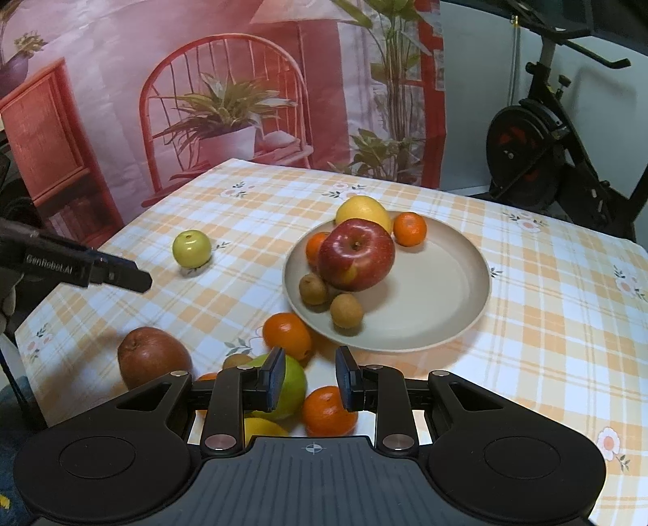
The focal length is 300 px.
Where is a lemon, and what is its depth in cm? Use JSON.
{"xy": [365, 211], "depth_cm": 29.5}
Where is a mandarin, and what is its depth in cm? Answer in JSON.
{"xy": [329, 411], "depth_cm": 17.7}
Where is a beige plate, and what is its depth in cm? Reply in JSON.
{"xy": [446, 291], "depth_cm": 26.7}
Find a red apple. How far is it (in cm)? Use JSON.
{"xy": [357, 255], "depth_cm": 24.1}
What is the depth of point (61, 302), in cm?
34.4
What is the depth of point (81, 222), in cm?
58.5
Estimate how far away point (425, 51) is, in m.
0.67
